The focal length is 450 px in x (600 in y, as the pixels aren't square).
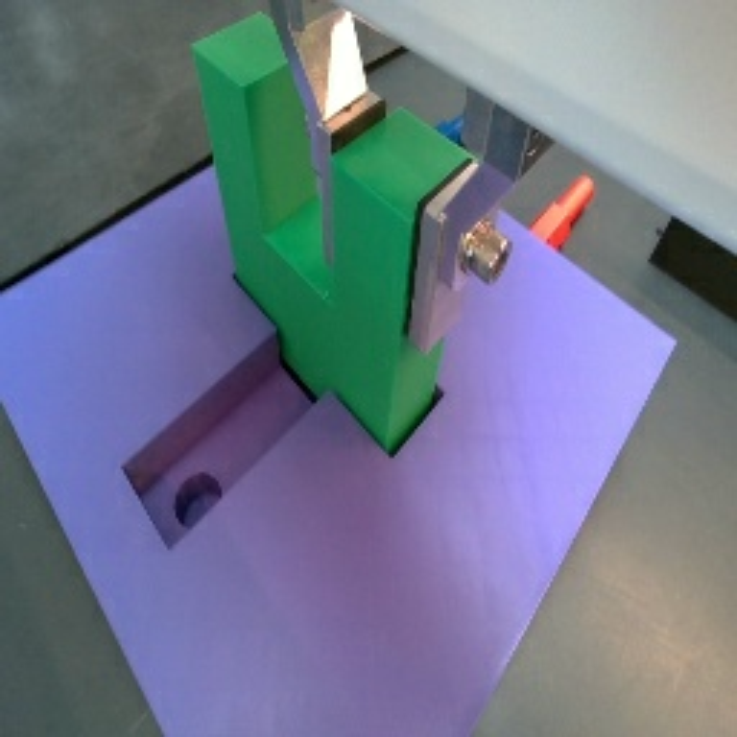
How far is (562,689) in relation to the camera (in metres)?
0.188

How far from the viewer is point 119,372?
0.613 feet

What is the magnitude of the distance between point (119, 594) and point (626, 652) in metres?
0.205

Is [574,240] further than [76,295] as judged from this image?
Yes

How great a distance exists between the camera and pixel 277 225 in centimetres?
18.1

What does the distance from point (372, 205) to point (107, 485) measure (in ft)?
0.402

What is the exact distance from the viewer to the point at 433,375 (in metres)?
0.179

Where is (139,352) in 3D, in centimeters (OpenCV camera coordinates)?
(-9.4, -0.6, 19.2)

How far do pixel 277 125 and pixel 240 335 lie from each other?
71 millimetres

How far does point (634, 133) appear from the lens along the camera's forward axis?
6.2 cm

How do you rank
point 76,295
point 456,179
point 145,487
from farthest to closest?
point 76,295 > point 145,487 > point 456,179

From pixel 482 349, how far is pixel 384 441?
6.1 centimetres

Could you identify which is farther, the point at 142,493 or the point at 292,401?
the point at 292,401

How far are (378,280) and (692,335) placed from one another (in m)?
0.259

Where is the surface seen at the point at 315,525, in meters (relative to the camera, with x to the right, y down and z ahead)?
(-0.016, 0.041, 0.160)

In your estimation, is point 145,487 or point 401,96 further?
point 401,96

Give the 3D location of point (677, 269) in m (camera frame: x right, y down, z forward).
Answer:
(0.219, -0.053, 0.307)

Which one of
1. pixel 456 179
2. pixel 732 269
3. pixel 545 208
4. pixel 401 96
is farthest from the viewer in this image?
pixel 401 96

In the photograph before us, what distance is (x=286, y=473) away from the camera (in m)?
0.169

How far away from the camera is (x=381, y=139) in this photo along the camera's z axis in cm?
13.0

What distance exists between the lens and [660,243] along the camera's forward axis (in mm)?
309

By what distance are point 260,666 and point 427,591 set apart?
0.184ft

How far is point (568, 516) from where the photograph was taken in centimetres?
16.6
